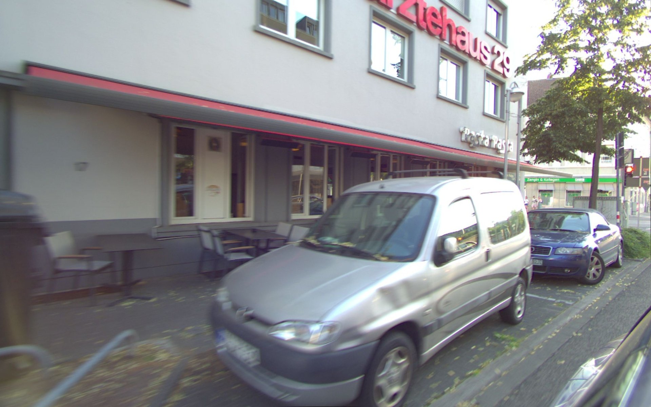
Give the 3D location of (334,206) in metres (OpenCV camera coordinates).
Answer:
(0.15, 0.07, 3.73)

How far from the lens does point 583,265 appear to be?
19.2 feet

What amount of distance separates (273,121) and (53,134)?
311 centimetres

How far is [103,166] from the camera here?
16.9 ft

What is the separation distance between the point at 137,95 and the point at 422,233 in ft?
12.9

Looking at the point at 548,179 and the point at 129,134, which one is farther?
the point at 548,179

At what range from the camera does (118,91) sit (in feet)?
11.7

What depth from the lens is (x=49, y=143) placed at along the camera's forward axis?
4738 mm

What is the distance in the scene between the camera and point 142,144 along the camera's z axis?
5.49 m

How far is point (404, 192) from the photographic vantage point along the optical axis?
3.26 m

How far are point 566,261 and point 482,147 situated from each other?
8.08 metres

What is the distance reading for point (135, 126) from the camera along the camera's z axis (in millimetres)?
5409

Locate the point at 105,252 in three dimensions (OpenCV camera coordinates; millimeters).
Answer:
(-3091, 732, 4834)

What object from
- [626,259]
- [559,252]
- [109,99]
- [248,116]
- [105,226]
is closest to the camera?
[109,99]

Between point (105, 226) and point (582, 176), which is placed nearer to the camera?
point (105, 226)

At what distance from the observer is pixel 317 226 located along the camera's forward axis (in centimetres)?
352

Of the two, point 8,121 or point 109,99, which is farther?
point 8,121

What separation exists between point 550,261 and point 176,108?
650cm

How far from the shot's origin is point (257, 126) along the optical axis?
4.63 metres

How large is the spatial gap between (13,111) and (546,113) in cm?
1360

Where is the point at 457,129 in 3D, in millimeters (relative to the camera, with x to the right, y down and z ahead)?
(4797, -2387, 11870)

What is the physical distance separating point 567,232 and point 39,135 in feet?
28.9

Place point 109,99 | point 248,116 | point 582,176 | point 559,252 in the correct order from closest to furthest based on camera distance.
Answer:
point 109,99 < point 248,116 < point 559,252 < point 582,176
